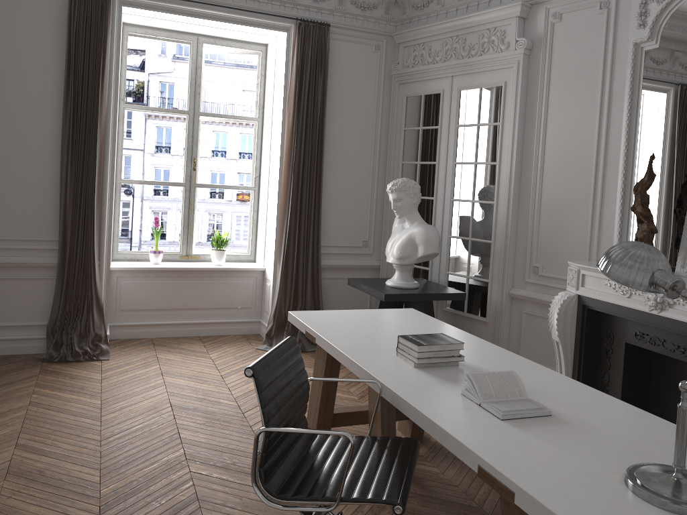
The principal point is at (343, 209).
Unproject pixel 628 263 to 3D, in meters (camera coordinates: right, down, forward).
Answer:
(0.87, 0.16, 1.80)

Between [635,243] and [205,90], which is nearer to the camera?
[635,243]

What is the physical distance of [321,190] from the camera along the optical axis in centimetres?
576

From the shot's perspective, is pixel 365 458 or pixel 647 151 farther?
pixel 647 151

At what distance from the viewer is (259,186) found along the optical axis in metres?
6.35

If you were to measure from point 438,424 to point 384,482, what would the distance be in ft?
0.89

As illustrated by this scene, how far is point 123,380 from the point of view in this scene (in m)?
4.48

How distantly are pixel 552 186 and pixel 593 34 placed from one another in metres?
1.17

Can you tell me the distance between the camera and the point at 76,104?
5.00m

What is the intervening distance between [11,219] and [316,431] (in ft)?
13.2

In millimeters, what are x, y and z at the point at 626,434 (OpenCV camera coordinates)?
(1000, 796, 2092)

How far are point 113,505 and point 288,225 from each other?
321 cm

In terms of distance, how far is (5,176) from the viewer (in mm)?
4869

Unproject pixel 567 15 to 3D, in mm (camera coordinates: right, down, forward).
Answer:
(1729, -1493, 4570)

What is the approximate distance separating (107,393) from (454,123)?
360 cm

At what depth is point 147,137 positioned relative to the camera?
8.61 m

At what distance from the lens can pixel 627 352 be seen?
12.3 feet

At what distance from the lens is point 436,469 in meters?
3.35

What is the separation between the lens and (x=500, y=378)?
7.83 ft

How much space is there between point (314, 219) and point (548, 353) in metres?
2.45

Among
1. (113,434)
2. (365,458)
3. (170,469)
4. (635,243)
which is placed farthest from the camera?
(113,434)

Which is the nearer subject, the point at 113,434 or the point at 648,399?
the point at 113,434

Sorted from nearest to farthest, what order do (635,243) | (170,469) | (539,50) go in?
(635,243)
(170,469)
(539,50)
